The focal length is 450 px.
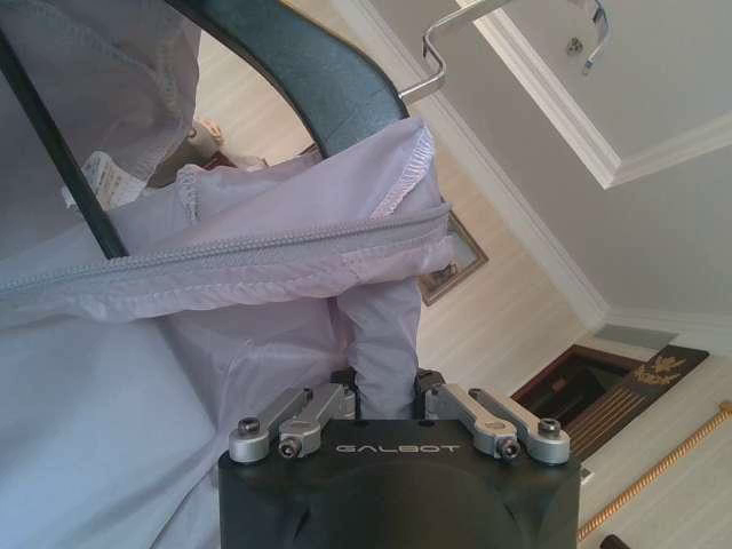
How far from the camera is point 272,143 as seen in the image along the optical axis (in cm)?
351.8

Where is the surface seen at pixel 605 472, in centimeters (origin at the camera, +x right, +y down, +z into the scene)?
(120.0, 95.5, 217.2)

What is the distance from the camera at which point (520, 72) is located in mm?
2580

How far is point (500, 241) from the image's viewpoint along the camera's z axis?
3.58m

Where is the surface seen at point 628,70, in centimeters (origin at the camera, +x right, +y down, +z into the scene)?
(126.4, -98.1, 209.0)

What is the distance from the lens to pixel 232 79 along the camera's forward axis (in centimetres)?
351.4

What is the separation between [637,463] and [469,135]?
2520 mm

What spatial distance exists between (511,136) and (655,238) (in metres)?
1.13

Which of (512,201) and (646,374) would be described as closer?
(646,374)

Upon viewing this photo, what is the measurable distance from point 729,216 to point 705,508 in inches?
49.22

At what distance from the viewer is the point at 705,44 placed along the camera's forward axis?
1732mm

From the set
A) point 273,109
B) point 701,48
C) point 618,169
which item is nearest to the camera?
point 701,48

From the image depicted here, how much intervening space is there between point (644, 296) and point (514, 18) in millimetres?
2003

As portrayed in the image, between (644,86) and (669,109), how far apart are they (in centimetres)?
15.6

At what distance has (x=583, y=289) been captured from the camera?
360.0 cm

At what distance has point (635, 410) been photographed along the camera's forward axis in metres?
2.39

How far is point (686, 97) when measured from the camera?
1.94 metres

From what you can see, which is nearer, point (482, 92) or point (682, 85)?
point (682, 85)

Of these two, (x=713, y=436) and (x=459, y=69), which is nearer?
(x=713, y=436)

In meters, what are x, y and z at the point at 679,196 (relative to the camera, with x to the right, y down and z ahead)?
(1.562, -0.401, 2.167)

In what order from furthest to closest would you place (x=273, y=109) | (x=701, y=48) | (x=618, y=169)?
(x=273, y=109) > (x=618, y=169) > (x=701, y=48)

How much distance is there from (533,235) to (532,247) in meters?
0.10

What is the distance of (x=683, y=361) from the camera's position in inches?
96.28
